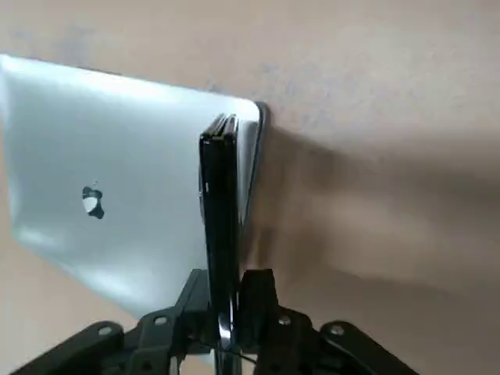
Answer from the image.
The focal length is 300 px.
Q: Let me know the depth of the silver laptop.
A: ~25.5cm.
